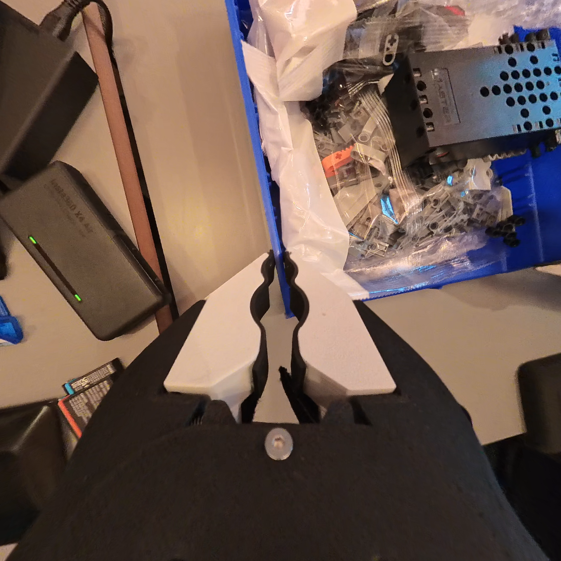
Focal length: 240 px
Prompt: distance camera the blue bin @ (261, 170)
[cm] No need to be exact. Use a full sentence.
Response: The camera is separated from the blue bin @ (261, 170) by 14 centimetres.

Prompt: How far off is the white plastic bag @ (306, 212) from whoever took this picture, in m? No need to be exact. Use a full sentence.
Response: Along the camera's viewing axis, the white plastic bag @ (306, 212) is 0.15 metres out.

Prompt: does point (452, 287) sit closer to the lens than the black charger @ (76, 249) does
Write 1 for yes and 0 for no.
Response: 0

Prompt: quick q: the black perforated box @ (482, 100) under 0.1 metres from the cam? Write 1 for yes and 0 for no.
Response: 0

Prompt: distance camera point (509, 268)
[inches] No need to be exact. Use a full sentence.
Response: The distance between the lens and point (509, 268) is 8 inches.

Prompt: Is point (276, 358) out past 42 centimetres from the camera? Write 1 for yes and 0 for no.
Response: 0

